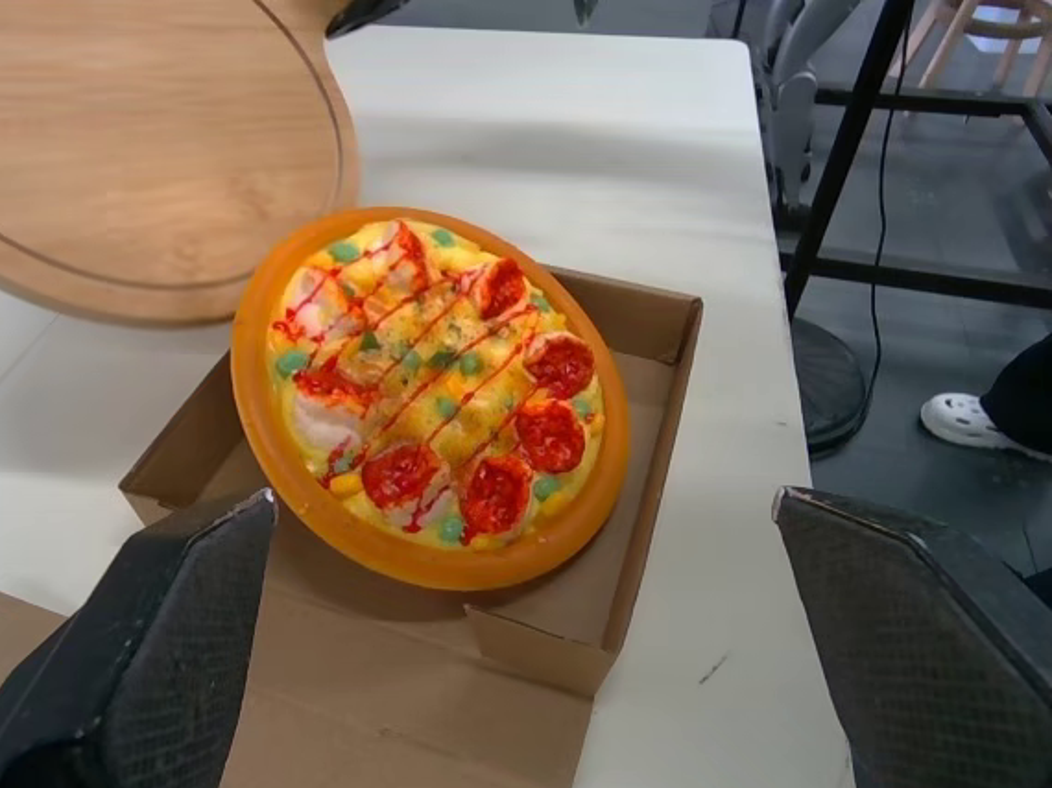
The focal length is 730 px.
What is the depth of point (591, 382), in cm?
29.7
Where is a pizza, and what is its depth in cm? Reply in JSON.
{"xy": [432, 390], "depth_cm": 27.4}
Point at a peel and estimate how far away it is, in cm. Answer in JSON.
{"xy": [111, 148], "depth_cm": 28.4}
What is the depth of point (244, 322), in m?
0.266
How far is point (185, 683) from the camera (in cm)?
6.8
